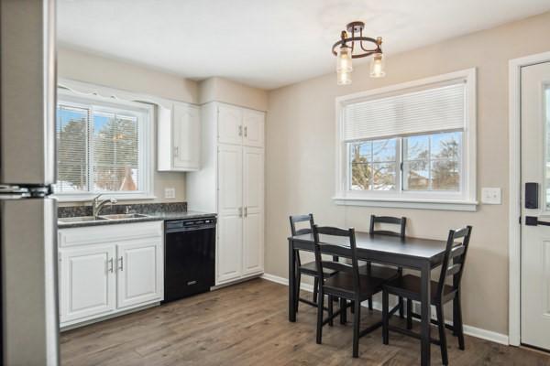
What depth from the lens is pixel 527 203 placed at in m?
2.50

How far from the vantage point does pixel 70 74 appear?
3104mm

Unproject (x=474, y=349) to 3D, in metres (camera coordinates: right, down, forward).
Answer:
(1.50, 1.25, 2.53)

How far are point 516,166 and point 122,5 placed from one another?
311 centimetres

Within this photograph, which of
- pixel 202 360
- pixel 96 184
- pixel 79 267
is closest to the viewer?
pixel 202 360

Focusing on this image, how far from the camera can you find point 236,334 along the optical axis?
9.18 feet

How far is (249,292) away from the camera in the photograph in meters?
3.88

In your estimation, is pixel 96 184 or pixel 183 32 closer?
pixel 183 32

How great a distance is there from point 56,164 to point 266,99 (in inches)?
163

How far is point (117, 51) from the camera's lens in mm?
3166

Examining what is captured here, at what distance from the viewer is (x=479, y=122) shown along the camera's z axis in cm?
274

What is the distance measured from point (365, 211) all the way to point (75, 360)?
2752mm

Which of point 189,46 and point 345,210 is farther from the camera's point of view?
point 345,210

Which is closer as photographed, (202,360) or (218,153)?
(202,360)

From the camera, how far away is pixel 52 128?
45 centimetres

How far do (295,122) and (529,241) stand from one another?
2.61 metres

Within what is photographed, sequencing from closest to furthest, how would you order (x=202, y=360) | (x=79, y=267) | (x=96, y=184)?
(x=202, y=360)
(x=79, y=267)
(x=96, y=184)

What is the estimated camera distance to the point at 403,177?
328cm

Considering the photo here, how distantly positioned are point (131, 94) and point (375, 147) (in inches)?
103

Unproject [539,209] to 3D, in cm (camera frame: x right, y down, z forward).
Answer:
(194, 20, 247)

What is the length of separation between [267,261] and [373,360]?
2.20 m

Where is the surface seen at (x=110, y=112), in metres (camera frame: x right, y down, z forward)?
(-1.81, -0.78, 3.69)

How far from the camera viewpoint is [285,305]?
136 inches
